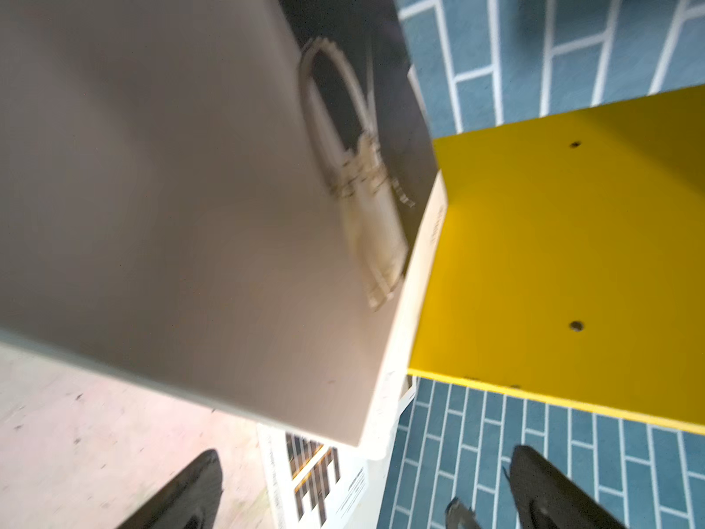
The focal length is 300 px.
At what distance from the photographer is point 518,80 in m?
0.287

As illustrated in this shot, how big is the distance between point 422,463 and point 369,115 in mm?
719

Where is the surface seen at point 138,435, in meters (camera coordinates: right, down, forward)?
(-0.160, 0.120, 0.220)

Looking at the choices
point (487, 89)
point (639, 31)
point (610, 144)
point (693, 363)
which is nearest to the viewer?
point (693, 363)

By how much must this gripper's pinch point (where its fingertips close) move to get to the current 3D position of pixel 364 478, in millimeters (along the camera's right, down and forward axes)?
(19, 291, 399)

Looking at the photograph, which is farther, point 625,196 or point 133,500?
point 133,500

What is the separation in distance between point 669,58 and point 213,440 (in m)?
0.491

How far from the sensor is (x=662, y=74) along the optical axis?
0.820ft

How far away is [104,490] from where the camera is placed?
0.201m

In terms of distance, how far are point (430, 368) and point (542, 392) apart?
2.24 inches

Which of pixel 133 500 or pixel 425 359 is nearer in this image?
pixel 425 359

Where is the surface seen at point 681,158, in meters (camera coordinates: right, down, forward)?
(0.192, -0.057, 0.169)

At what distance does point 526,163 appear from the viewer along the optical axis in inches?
8.56

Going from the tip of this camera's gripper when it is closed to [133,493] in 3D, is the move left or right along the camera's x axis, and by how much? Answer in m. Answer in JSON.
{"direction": "left", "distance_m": 0.167}

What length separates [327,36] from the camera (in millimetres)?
113

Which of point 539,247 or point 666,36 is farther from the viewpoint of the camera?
point 666,36

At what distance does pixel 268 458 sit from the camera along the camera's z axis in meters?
0.316

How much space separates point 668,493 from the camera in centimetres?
45.8

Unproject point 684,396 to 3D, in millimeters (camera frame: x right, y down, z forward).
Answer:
(140, 51, 114)

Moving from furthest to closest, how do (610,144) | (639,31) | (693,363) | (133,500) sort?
1. (639,31)
2. (133,500)
3. (610,144)
4. (693,363)

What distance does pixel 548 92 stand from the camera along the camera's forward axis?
0.287 m

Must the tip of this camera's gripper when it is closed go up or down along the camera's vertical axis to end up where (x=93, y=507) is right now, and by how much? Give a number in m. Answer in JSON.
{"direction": "down", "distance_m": 0.096}

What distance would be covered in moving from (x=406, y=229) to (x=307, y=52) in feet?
0.308

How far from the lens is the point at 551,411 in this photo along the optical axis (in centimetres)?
58.5

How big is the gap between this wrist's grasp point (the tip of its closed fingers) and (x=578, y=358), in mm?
120

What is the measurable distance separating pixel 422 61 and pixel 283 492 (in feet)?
1.463

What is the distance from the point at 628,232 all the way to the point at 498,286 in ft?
0.240
